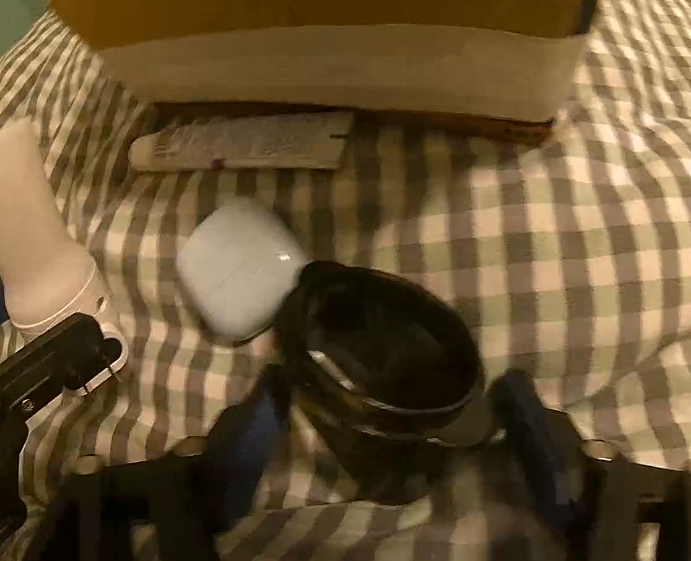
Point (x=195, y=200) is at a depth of 17.8 centimeters.
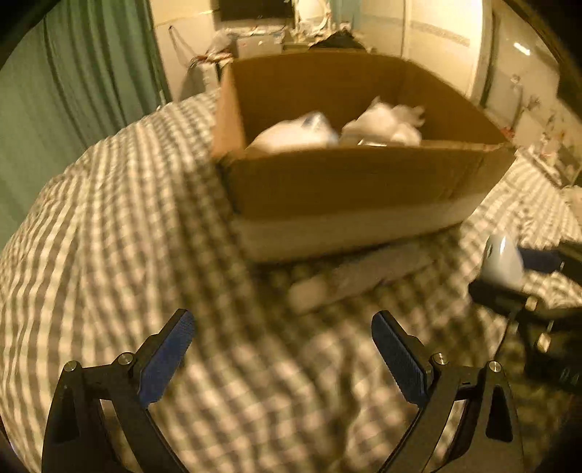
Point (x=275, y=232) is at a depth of 12.2 centimeters.
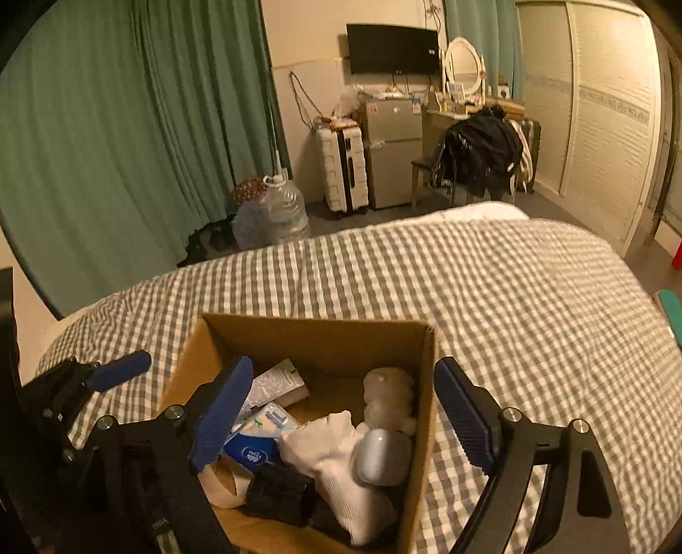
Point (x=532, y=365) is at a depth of 25.6 centimeters.
